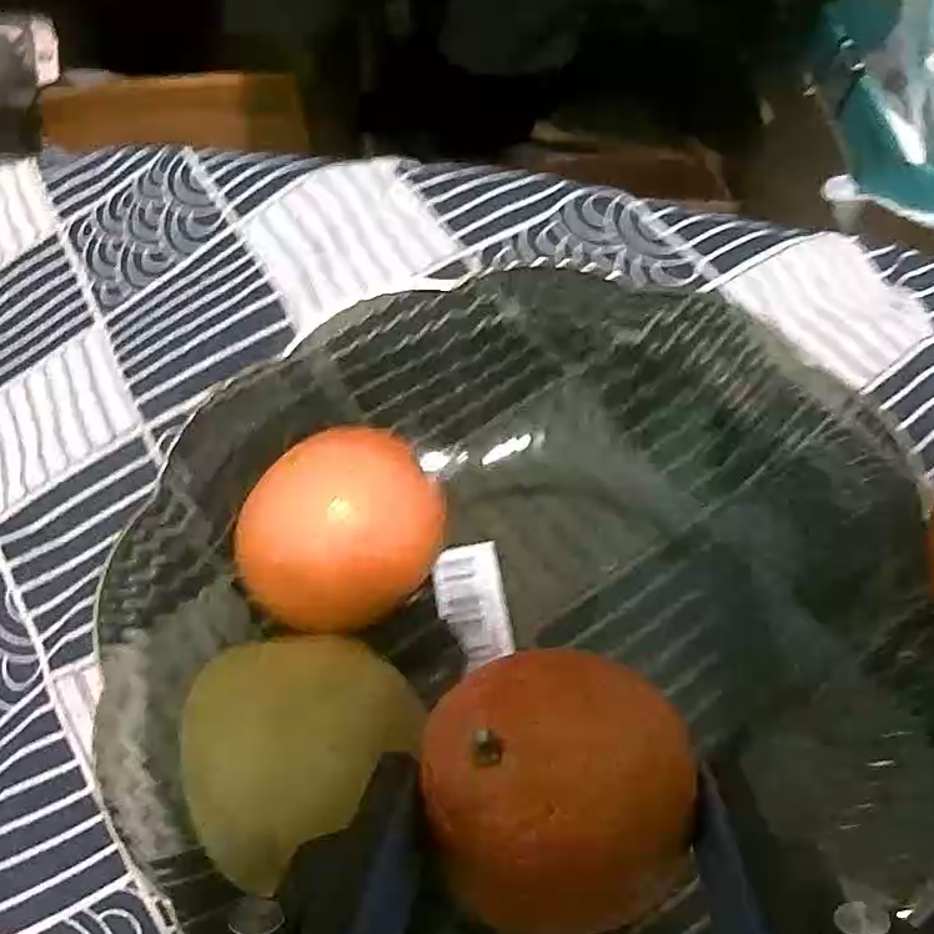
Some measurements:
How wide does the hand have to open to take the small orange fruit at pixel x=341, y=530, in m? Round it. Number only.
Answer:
0.06
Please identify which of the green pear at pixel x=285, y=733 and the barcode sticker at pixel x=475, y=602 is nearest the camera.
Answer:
green pear
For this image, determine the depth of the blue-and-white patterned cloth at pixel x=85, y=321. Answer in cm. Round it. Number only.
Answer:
27
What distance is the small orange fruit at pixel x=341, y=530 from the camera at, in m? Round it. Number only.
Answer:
0.20
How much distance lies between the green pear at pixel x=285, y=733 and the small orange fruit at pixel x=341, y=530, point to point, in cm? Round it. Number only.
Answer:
6
